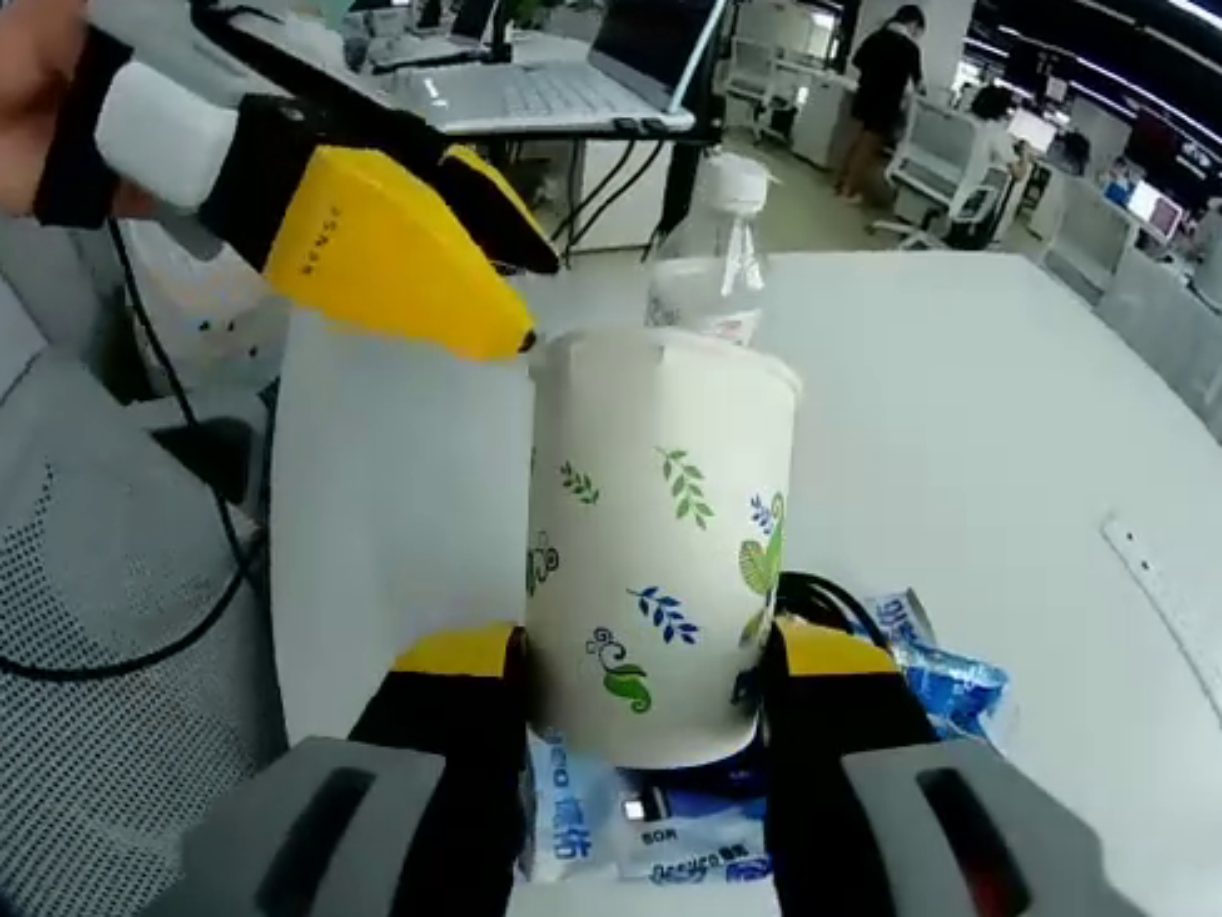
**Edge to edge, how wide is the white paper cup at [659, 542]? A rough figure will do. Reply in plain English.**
roughly 0.05m

